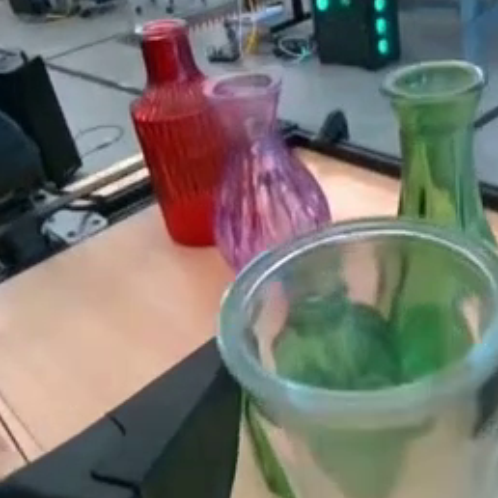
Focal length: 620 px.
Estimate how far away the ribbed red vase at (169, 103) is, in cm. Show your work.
Actual span ≈ 13.3 cm
Endpoints: (145, 24), (212, 243)
Span in pixels = √((212 − 145)² + (243 − 24)²) = 229 px
Distance from the camera = focal length × actual span / span in pixels = 620 × 13.3 / 229 = 36.0 cm
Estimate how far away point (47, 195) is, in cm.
67.6
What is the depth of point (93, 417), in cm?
28.9
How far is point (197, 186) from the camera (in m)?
0.37
